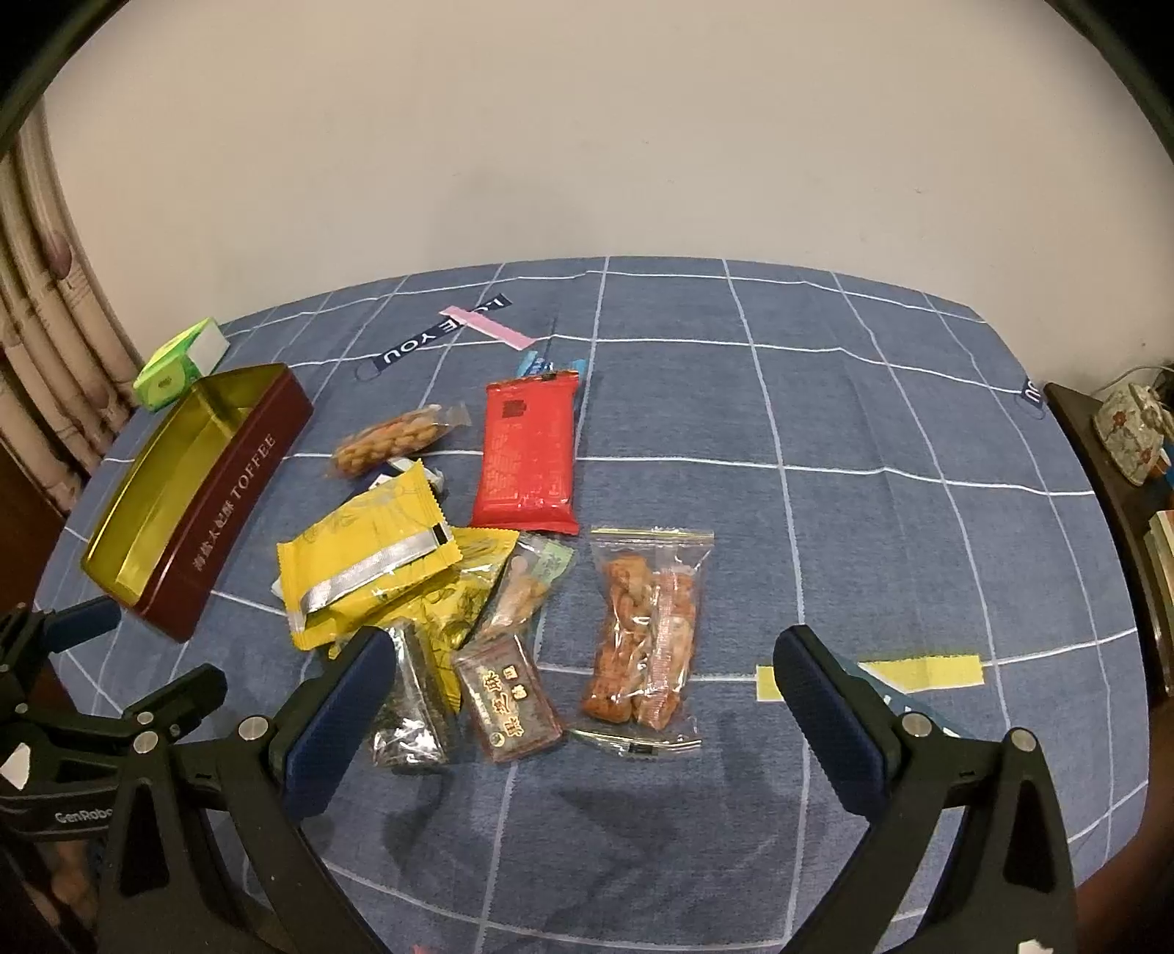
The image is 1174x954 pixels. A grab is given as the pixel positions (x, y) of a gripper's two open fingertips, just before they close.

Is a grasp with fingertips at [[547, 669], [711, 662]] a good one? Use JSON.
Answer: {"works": false, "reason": "blocked"}

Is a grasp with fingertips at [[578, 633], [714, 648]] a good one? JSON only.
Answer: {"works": true}

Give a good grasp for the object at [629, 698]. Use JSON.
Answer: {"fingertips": [[577, 627], [719, 640]]}

